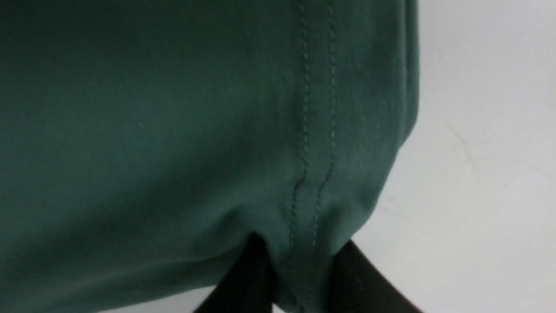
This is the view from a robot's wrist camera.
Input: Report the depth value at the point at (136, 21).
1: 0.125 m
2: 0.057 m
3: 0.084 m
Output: 3
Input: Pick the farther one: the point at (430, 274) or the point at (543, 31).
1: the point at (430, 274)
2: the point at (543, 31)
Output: 1
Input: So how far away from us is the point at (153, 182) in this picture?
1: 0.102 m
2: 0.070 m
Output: 1
